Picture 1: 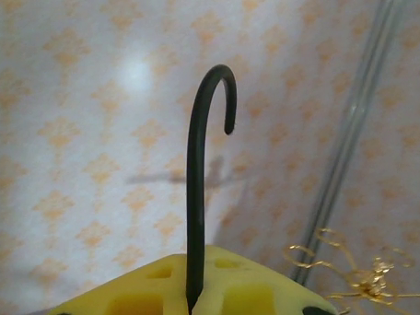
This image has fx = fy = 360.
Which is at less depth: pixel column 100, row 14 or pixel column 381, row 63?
pixel column 100, row 14
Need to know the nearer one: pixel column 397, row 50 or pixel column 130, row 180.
pixel column 130, row 180
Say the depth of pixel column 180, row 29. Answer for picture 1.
about 54.6 centimeters
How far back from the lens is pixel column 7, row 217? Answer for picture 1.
about 52.8 centimeters
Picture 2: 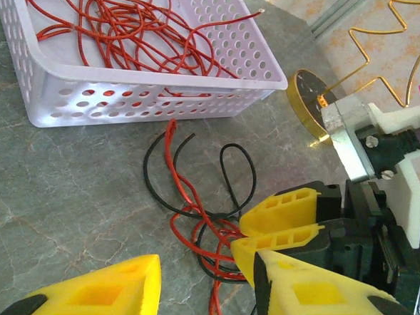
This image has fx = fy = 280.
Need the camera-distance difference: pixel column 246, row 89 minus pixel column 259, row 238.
about 8.3 centimeters
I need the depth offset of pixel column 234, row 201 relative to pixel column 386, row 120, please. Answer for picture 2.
about 16.6 centimeters
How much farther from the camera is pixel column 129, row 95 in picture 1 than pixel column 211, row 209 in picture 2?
26.8 centimeters
